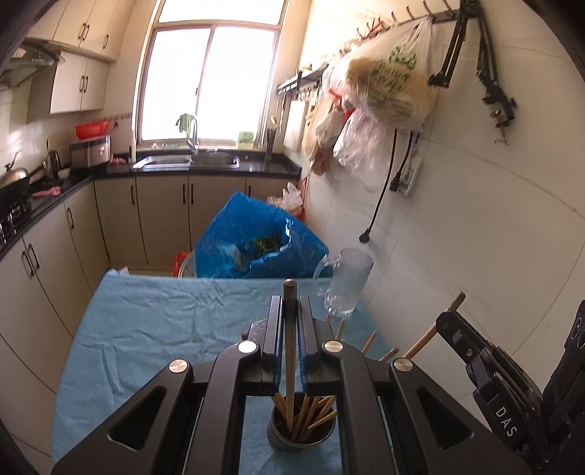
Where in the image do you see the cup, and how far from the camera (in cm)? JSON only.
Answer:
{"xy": [302, 437], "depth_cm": 22.2}

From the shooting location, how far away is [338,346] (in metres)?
0.078

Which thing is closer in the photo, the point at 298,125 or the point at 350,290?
the point at 350,290

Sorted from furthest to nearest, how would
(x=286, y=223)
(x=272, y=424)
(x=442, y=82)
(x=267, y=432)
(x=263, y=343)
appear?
(x=286, y=223), (x=442, y=82), (x=267, y=432), (x=272, y=424), (x=263, y=343)

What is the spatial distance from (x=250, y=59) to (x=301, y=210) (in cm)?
142.4

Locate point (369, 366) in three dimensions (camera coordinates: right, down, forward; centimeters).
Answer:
(2.9, 4.5, 7.0)

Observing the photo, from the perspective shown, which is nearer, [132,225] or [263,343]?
[263,343]

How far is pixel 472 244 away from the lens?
354 millimetres

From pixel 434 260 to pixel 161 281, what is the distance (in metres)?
0.677

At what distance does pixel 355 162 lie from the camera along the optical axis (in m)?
0.622

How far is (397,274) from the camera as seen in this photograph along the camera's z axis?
58.8cm

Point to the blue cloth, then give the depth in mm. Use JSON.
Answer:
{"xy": [165, 322], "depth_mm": 401}

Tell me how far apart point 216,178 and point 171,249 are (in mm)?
610

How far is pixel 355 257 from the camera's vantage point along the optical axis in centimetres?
49.1

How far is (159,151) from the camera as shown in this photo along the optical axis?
150.9 cm

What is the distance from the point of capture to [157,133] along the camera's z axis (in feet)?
5.059

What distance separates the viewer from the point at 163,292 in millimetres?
470

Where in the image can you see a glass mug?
[347, 281]

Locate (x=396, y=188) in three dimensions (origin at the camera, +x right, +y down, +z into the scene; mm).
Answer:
(299, -158, 571)

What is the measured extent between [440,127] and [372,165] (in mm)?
249
